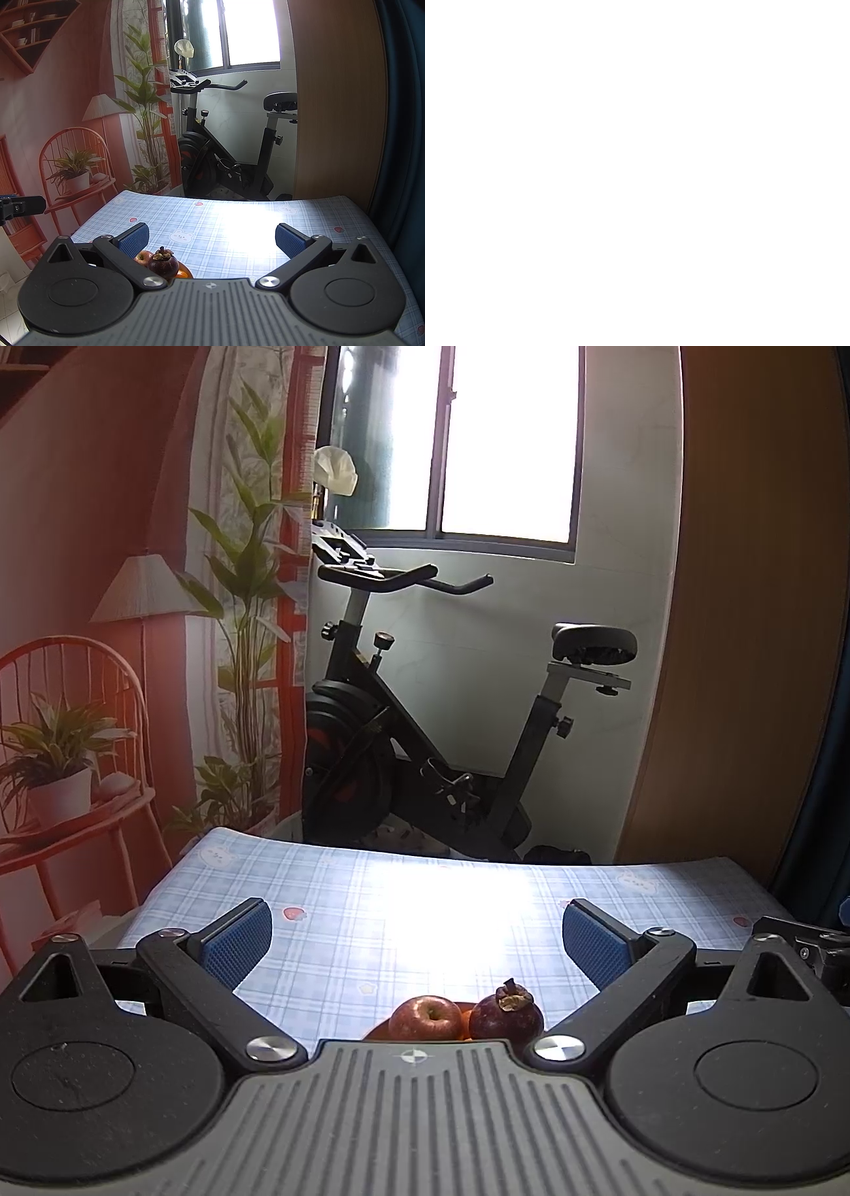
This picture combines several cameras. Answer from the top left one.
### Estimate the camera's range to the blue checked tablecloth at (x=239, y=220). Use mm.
548 mm

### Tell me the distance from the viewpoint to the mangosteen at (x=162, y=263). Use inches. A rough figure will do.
12 in

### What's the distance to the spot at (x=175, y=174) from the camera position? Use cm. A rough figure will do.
138 cm

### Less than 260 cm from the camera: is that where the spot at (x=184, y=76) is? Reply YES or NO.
YES

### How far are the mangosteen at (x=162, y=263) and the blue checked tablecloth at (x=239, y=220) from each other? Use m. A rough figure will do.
0.29 m

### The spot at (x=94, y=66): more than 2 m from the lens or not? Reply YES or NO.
NO

